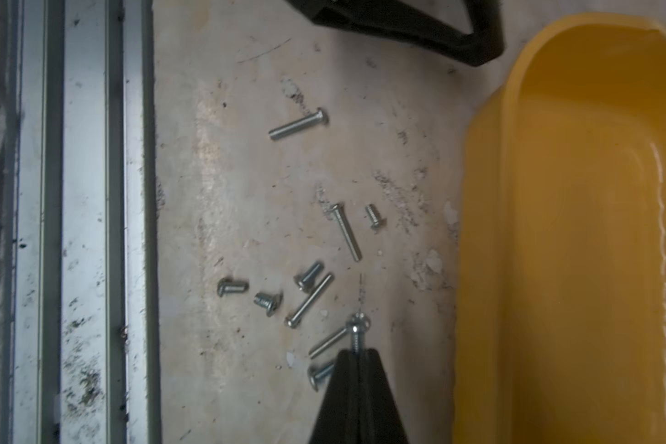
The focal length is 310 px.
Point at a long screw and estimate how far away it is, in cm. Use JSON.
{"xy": [293, 320], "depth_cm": 16.8}
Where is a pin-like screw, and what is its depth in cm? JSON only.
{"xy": [268, 301], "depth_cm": 16.5}
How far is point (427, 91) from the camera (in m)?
0.195
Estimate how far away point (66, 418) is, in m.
0.153
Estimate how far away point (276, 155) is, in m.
0.180
